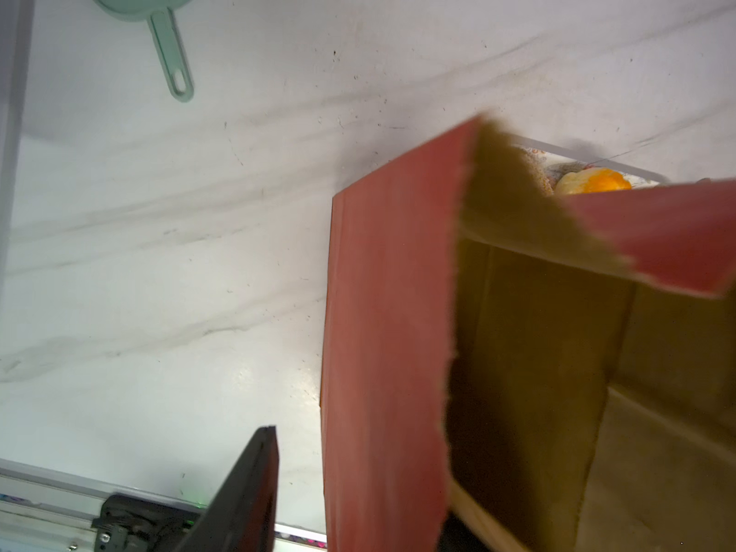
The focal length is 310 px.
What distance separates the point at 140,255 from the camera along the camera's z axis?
31.6 centimetres

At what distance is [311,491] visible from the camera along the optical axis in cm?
35.8

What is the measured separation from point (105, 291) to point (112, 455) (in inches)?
6.98

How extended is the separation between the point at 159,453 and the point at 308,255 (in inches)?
10.72

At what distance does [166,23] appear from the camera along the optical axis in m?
0.291

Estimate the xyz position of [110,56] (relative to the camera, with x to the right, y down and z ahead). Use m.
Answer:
(-0.259, -0.207, 0.293)

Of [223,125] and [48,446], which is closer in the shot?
[223,125]

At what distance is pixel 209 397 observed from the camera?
33.8cm

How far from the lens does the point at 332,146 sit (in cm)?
31.9

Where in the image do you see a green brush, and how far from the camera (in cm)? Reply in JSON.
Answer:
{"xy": [173, 62], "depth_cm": 29.6}

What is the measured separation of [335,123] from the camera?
0.317 metres

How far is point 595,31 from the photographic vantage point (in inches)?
12.93

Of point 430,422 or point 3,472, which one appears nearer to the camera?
point 430,422

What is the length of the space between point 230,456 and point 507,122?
0.456 m

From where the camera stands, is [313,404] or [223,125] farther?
[313,404]

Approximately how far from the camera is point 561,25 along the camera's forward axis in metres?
0.325

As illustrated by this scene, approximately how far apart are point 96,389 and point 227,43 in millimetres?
375

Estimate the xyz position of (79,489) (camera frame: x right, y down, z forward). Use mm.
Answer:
(-334, 232, 339)
